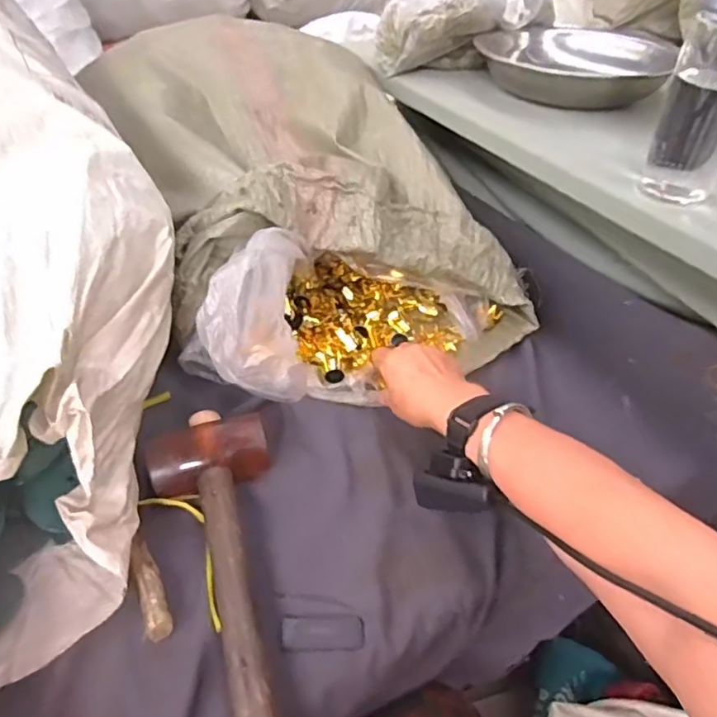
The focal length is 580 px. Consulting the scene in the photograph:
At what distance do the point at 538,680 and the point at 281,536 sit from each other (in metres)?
0.486

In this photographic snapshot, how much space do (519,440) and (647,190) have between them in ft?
0.968

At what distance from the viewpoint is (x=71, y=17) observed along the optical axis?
6.120 feet

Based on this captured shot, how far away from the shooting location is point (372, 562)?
0.458 m

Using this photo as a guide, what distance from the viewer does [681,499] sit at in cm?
51.9

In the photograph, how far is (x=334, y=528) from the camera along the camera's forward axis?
48.5cm

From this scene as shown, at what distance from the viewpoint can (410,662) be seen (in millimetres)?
414

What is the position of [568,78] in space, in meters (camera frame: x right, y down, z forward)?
(0.246, -0.327, 0.678)

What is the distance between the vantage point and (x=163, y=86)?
0.734m

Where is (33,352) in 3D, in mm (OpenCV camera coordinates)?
(-226, -4, 399)

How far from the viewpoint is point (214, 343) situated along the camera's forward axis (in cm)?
44.0

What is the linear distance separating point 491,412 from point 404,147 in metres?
0.425

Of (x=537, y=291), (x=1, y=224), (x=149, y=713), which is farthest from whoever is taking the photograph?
(x=537, y=291)

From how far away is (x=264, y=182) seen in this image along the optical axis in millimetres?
593

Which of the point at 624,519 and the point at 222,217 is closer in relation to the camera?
the point at 624,519

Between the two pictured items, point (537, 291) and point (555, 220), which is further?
point (555, 220)

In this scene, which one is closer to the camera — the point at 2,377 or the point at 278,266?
the point at 2,377

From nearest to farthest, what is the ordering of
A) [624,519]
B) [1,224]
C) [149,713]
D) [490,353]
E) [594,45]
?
[624,519]
[149,713]
[1,224]
[490,353]
[594,45]

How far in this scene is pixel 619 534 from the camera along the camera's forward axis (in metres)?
0.321

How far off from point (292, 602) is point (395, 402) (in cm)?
18.5

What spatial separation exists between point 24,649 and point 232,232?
37.8 cm

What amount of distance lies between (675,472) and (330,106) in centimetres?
57.6

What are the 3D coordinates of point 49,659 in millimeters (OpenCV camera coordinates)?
(-209, 204, 386)
